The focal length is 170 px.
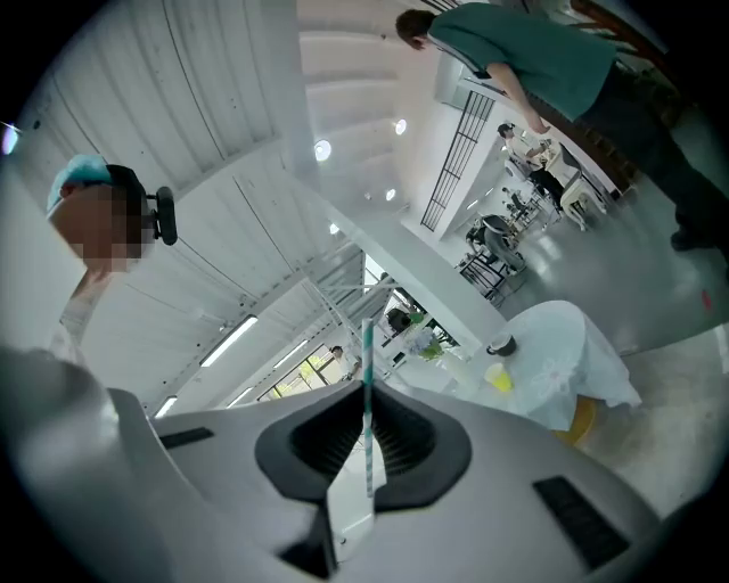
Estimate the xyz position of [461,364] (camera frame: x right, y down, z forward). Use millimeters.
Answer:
(375, 282, 599)

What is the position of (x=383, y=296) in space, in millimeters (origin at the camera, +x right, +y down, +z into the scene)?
(165, 31, 1697)

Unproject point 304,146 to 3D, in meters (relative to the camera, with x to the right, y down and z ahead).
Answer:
(-0.516, -1.229, 1.128)

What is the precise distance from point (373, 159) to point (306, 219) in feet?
11.955

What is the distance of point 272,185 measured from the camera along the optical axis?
1.421 m

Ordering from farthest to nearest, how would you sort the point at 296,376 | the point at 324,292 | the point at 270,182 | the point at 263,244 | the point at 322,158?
the point at 296,376
the point at 322,158
the point at 263,244
the point at 270,182
the point at 324,292

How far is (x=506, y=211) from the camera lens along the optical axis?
13.483 ft

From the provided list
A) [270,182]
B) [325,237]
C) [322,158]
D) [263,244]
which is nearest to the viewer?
[270,182]

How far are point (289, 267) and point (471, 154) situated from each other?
19.118ft

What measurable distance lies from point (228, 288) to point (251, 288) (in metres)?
0.340

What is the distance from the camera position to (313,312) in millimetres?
4082

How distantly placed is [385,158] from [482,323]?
5.564m

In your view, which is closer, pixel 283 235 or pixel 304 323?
pixel 283 235

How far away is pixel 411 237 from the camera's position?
107.1cm

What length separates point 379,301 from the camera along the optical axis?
1.752m

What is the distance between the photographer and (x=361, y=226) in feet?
3.598

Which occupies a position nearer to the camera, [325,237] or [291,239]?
[291,239]

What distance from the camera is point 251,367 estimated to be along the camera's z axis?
3570 millimetres

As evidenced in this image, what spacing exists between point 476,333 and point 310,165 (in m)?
1.845

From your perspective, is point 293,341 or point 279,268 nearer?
point 279,268

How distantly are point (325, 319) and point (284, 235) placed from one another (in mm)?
2605

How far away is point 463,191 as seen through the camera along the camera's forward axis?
16.033 feet

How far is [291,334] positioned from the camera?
12.858ft
